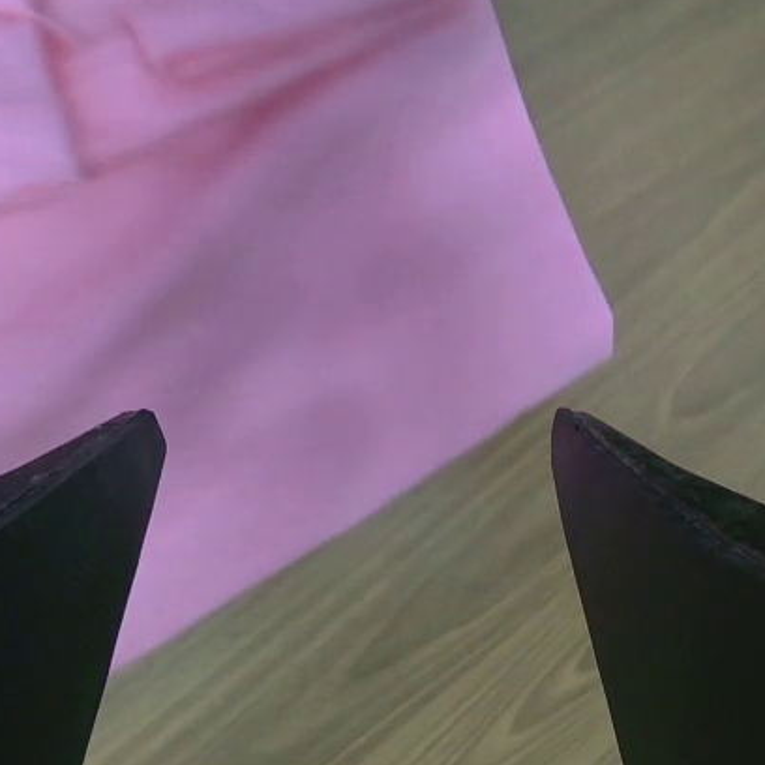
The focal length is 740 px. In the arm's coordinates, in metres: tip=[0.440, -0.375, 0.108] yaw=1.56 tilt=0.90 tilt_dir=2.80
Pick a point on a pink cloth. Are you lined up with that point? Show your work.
Pink cloth: at (180, 150)
Where the gripper would land if it went straight down: (265, 384)
Offset right in the image ≈ -0.025 m
Offset up in the image ≈ 0.068 m
Image right, in the arm's axes = (cos(yaw), sin(yaw)) = (cos(1.56), sin(1.56)) = (0.011, 1.000)
Image up, in the arm's axes = (-sin(yaw), cos(yaw)) = (-1.000, 0.011)
Move = offset right × image right + offset up × image up = -0.025 × (0.011, 1.000) + 0.068 × (-1.000, 0.011) = (-0.068, -0.024) m
New position = tip + move = (0.440, -0.375) + (-0.068, -0.024) = (0.372, -0.399) m
Length of the move = √((-0.068)² + (-0.024)²) = 0.072 m
Lined up (within 0.02 m)? 0.072 ≥ 0.02, so no
